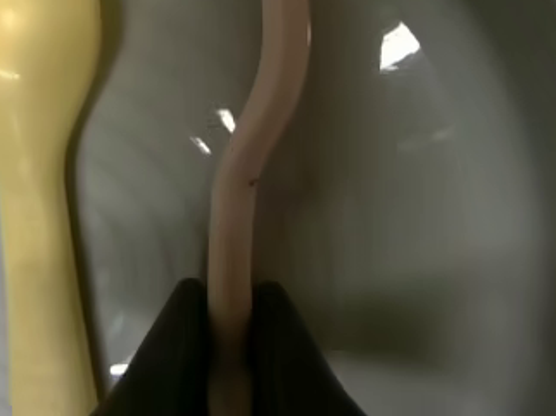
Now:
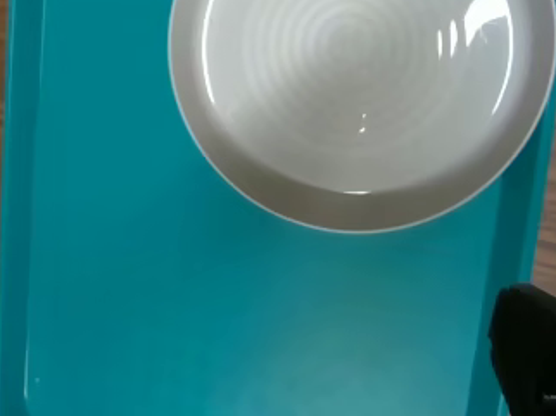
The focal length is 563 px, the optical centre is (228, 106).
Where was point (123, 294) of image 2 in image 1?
out of view
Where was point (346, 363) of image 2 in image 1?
out of view
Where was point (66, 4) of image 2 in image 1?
out of view
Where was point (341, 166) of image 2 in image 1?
out of view
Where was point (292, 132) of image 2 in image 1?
out of view
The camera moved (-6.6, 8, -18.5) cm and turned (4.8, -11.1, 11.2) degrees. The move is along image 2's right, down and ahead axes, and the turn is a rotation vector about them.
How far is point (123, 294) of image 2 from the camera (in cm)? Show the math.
Same point in image 1: out of view, so can't triangulate
Estimated depth ~ 35.2 cm
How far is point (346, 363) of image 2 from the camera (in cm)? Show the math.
Same point in image 1: out of view, so can't triangulate
Estimated depth ~ 30.8 cm
